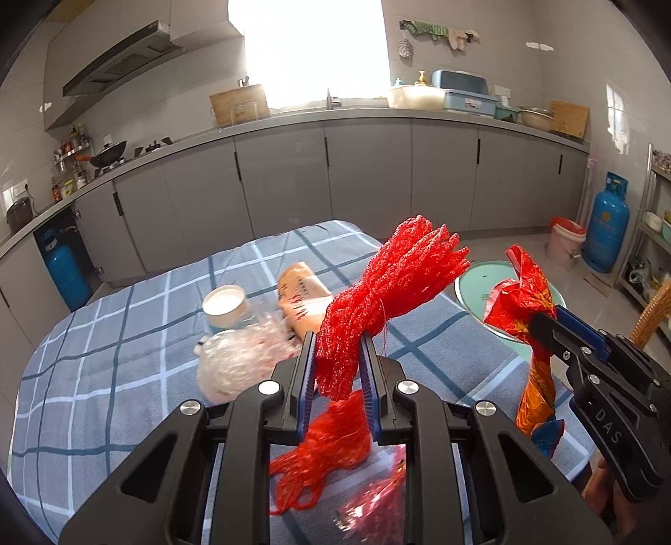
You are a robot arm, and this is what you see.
The point at (425, 77): less than 24 in from camera? (yes/no)
No
Give me the depth of the point at (345, 58).
Around 48.8 in.
Could you estimate how far the point at (152, 219) is from the camera?
Depth: 45.7 in.
Which one's nearer, the point at (489, 336) or the point at (545, 358)?
The point at (545, 358), by the look of it.
Could you estimate how far the point at (376, 283) is from the camera?
Depth: 4.8 in.
From the camera's point of view, is the point at (363, 129) more than 90 in away? (yes/no)
No
Please estimate how far the point at (152, 219) lies from the point at (345, 58).
Around 60.8 in, point to point.
